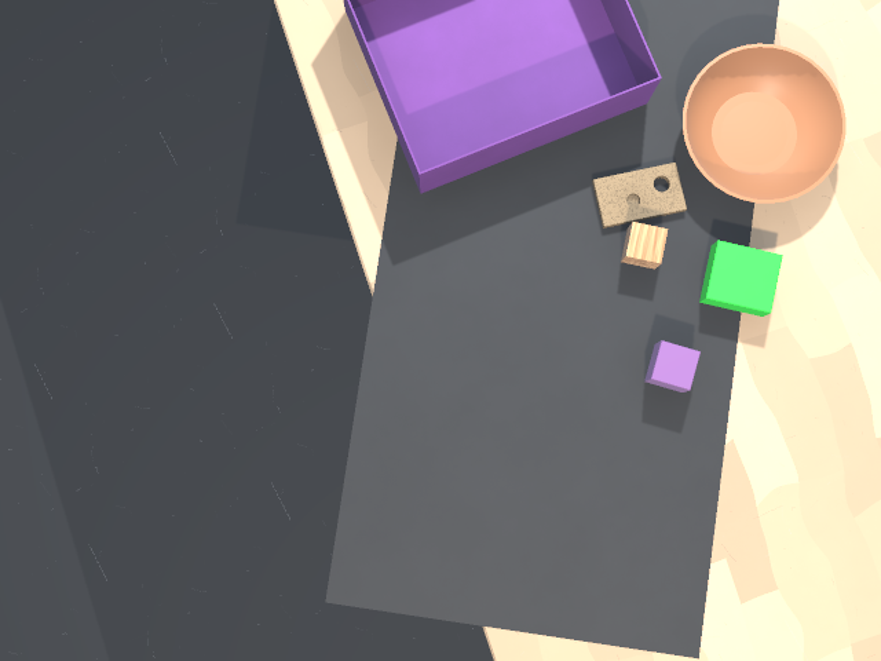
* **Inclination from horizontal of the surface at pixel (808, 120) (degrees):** 40°
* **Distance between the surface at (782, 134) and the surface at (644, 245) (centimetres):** 16.4 centimetres
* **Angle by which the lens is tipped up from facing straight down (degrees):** 6°
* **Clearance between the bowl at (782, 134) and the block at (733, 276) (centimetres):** 3.7 centimetres
